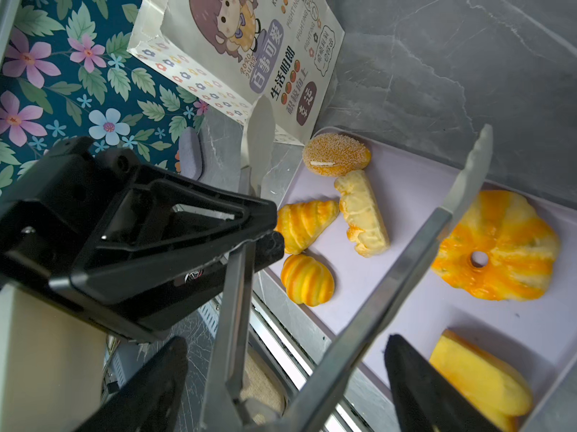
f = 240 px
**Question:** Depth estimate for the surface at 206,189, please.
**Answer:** 125 mm.

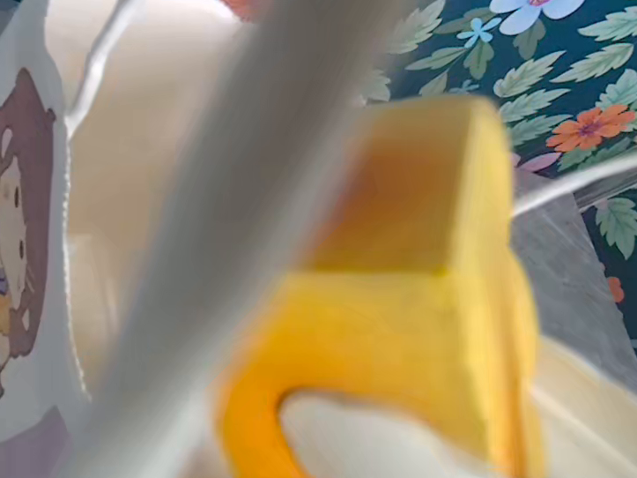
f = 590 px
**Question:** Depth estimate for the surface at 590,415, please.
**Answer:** 151 mm.

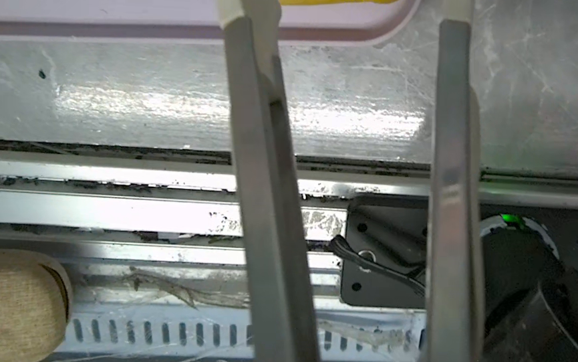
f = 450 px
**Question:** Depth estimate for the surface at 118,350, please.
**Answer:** 338 mm.

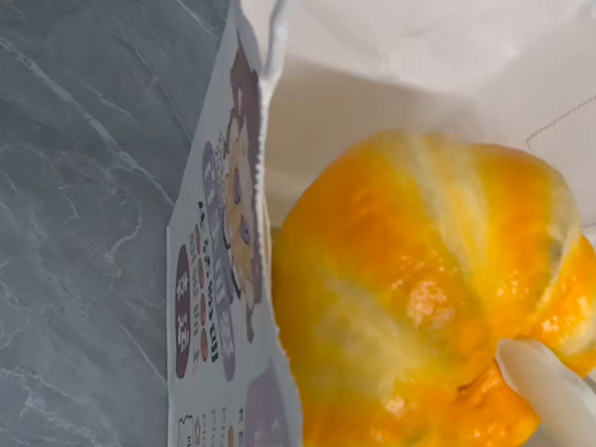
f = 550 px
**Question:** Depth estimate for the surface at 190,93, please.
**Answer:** 431 mm.

